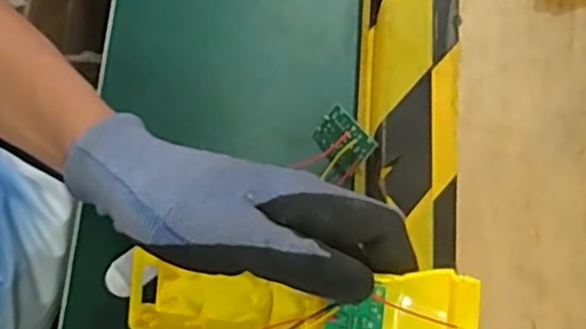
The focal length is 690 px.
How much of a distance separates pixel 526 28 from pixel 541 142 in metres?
0.077

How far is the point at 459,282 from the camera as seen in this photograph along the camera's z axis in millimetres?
292

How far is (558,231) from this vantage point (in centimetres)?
40.0

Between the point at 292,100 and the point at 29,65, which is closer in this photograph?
the point at 29,65

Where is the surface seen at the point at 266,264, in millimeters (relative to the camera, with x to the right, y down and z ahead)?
(-11, 41, 280)

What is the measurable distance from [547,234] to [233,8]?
234mm

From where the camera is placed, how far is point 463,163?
1.331 feet

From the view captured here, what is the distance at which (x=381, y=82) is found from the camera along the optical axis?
41.6 cm

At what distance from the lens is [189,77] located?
1.402 ft

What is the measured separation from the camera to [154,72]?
42.8cm

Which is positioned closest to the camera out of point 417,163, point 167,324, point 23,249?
point 167,324

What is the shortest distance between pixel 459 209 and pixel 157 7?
0.738 ft

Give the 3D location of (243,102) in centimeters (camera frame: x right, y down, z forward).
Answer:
(-3.0, -3.8, 42.3)

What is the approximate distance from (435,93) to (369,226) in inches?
5.58

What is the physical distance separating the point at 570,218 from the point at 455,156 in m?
0.075

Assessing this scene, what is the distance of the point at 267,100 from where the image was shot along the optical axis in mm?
423

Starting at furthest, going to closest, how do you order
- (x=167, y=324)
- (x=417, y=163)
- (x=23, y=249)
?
(x=23, y=249)
(x=417, y=163)
(x=167, y=324)

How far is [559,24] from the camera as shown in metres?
0.441

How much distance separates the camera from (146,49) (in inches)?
16.97

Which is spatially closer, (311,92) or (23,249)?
(311,92)

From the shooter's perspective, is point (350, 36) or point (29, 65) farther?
point (350, 36)

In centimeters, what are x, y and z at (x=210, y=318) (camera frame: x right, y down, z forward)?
(-4.0, 7.5, 33.2)

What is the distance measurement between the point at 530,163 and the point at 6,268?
0.341 meters
